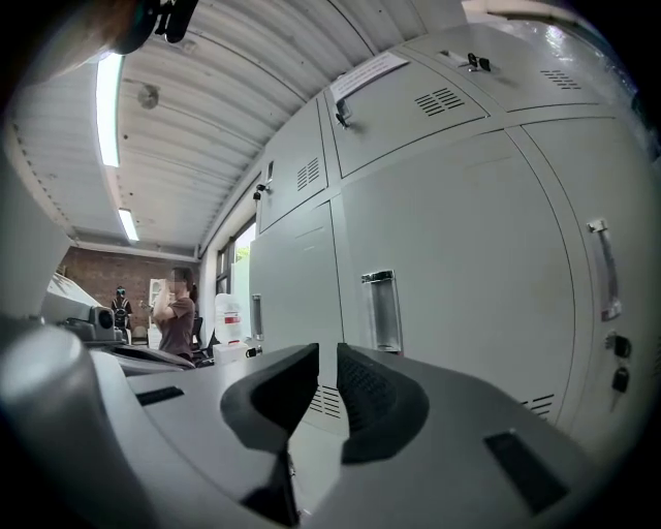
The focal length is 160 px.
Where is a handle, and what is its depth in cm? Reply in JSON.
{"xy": [382, 309], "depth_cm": 18.4}
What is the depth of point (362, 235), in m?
0.22
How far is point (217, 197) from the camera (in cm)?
204.9
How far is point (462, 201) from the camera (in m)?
0.14
